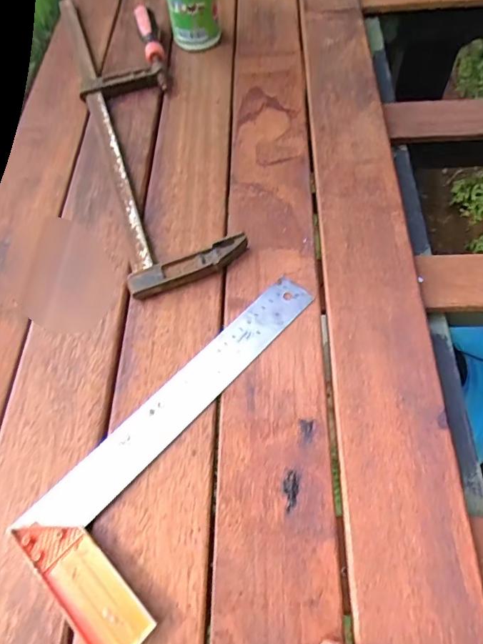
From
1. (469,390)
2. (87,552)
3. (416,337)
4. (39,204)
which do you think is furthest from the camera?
(469,390)

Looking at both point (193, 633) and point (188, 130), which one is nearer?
point (193, 633)

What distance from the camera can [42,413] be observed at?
0.368m

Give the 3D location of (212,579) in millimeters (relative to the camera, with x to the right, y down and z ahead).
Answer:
(-20, 181, 302)

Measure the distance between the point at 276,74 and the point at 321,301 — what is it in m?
0.344

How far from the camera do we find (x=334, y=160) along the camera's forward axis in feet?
1.601

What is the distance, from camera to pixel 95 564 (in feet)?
0.997

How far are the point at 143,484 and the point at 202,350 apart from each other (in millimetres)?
119

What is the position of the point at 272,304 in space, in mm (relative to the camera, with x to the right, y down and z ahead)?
(29, -16, 401)

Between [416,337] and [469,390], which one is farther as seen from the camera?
[469,390]

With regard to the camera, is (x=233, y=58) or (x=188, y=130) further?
(x=233, y=58)

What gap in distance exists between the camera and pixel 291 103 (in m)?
0.533

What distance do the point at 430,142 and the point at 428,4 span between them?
0.265 meters

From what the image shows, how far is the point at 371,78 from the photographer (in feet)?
1.795

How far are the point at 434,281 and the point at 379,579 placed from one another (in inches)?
10.67

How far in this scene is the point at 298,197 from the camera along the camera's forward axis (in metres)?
0.468

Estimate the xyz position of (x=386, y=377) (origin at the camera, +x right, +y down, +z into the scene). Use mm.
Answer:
(123, 47, 360)

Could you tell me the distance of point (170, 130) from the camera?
52.9cm

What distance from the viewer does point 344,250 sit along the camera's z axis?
42.4 centimetres

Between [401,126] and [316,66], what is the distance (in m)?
0.142

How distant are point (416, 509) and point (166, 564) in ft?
0.606

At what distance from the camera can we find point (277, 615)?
0.288 metres

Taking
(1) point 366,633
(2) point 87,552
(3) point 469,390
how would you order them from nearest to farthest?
(1) point 366,633
(2) point 87,552
(3) point 469,390
